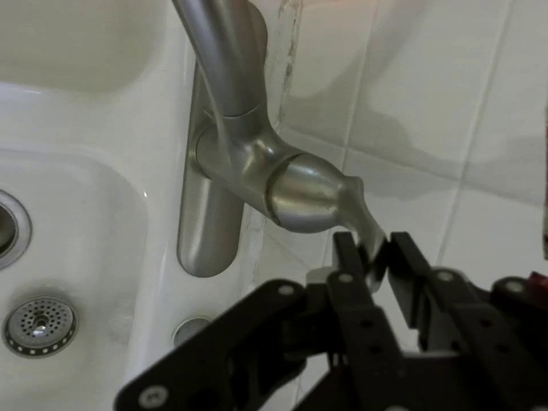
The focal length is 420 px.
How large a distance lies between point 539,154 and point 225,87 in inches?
6.31

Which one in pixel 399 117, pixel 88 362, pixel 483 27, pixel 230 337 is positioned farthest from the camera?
pixel 88 362

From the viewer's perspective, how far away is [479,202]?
0.735ft

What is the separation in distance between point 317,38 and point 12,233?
1.428ft

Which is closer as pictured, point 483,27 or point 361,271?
point 361,271

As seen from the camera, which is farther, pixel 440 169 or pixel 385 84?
pixel 385 84

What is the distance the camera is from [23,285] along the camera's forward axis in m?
0.548

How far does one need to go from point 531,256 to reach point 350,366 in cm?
16.3

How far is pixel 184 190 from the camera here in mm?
396

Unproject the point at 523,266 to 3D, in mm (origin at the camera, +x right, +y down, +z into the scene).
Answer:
(126, 31, 204)

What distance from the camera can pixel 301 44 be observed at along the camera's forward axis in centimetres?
37.3

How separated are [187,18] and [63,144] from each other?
23.3 centimetres

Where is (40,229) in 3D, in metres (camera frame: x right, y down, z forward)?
(-0.288, 0.030, 0.537)

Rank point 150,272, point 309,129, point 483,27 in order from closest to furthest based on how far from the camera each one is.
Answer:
1. point 483,27
2. point 309,129
3. point 150,272

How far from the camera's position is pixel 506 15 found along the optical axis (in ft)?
0.692

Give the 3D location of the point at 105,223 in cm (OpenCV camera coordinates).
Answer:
(-21.3, 2.3, 54.6)

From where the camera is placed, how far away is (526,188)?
0.203 meters

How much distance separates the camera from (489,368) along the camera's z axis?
7.9cm

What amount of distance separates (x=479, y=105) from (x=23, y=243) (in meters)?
0.533

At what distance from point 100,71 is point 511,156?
45.2 centimetres

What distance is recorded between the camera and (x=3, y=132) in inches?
13.97

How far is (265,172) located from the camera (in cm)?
26.3

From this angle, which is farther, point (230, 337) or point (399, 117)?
point (399, 117)
